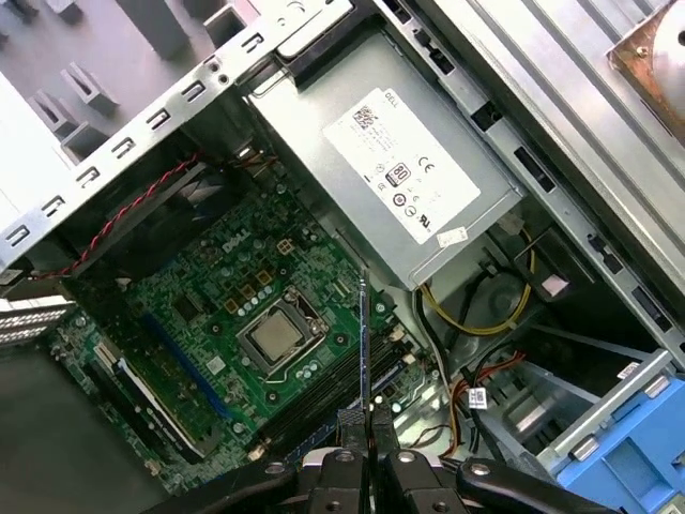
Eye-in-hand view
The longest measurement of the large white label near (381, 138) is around 7.7 cm.
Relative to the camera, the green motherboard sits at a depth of 35.8 cm.
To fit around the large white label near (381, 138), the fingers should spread 4.2 cm.
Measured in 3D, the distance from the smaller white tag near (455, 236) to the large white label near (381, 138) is 6.4 cm.
